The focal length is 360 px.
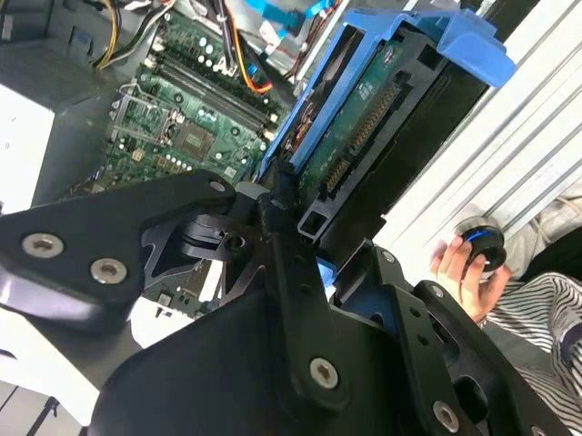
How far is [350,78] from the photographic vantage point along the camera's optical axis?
13.4 cm

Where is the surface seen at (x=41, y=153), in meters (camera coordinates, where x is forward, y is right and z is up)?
(0.310, -0.215, 0.055)

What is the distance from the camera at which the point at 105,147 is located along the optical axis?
0.45m

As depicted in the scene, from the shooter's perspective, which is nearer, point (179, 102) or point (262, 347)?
point (262, 347)

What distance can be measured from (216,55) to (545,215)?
0.71 meters

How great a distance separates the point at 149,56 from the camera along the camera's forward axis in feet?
1.28

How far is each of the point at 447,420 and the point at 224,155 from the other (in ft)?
1.38

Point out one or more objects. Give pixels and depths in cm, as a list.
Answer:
- striped sleeve [546, 310]: 80.0 cm
- round black knob [483, 242]: 47.8 cm

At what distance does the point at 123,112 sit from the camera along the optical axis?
0.41 meters

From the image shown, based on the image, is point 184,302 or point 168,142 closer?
point 184,302

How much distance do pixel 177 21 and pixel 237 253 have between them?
0.36 meters

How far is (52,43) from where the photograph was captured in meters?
0.38

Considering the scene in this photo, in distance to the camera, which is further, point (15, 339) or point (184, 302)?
point (184, 302)

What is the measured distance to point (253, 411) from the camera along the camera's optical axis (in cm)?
5.9

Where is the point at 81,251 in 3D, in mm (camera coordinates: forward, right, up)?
(67, -39, -7)

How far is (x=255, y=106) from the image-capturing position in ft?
1.36

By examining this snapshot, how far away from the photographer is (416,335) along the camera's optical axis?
0.09 meters
